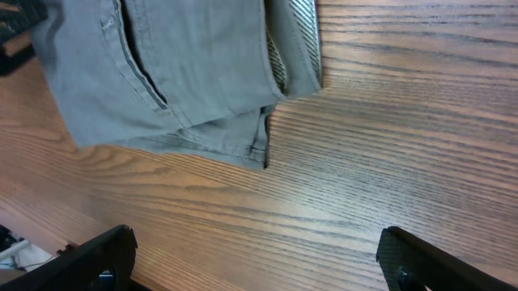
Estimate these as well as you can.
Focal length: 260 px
[request] What is the grey cloth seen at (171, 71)'s position relative to the fingertips, in the tool frame?
A: left by 6.7 centimeters, up by 3.8 centimeters and forward by 13.9 centimeters
B: right by 6.7 centimeters, up by 3.8 centimeters and forward by 13.9 centimeters
C: right by 6.7 centimeters, down by 3.8 centimeters and forward by 13.9 centimeters
D: left by 6.7 centimeters, down by 3.8 centimeters and forward by 13.9 centimeters
[reply] A
